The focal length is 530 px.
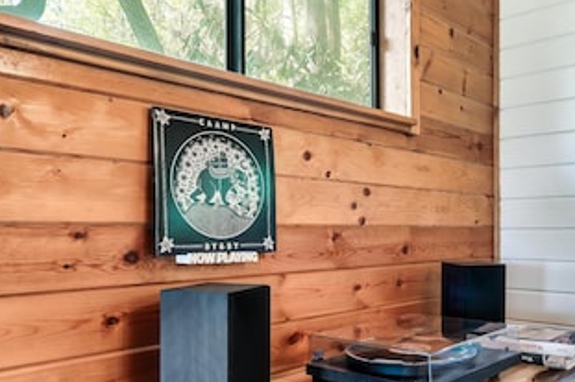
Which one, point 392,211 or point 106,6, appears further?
point 392,211

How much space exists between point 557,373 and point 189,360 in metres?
0.99

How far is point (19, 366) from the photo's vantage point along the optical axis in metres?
1.08

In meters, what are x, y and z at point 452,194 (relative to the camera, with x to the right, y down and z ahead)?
(0.68, 0.02, 2.09)

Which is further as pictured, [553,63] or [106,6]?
[553,63]

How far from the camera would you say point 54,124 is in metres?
1.16

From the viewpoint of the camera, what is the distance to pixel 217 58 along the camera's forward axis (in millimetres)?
1564

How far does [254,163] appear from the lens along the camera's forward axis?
1.44 metres

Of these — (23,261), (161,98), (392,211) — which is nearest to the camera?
(23,261)

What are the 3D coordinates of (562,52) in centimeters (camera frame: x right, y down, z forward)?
(114, -57, 212)

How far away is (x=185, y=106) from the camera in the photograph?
1348mm

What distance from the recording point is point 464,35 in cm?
222

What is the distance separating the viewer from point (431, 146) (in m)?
2.02

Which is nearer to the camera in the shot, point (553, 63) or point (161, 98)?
point (161, 98)

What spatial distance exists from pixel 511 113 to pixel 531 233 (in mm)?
545

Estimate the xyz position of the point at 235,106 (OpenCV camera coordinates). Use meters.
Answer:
(-0.12, -0.21, 1.44)

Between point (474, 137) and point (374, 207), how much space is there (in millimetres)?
748

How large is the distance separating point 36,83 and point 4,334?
1.58ft

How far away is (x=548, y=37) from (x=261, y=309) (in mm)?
1797

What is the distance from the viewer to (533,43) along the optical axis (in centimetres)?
223

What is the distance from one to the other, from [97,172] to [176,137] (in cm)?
19

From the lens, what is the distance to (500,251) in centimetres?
226

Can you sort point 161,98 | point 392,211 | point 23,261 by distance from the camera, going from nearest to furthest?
1. point 23,261
2. point 161,98
3. point 392,211
